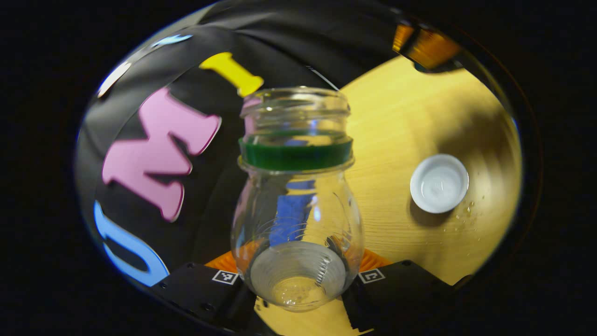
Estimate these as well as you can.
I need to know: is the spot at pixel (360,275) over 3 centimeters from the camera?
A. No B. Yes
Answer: B. Yes
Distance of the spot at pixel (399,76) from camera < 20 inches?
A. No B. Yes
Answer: B. Yes
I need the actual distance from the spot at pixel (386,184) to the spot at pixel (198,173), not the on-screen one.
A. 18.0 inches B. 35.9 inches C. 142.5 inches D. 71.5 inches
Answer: A. 18.0 inches
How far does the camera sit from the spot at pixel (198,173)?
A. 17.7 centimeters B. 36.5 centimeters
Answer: B. 36.5 centimeters
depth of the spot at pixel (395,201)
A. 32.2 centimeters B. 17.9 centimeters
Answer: B. 17.9 centimeters
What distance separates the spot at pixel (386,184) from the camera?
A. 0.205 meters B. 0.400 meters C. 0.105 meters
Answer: A. 0.205 meters
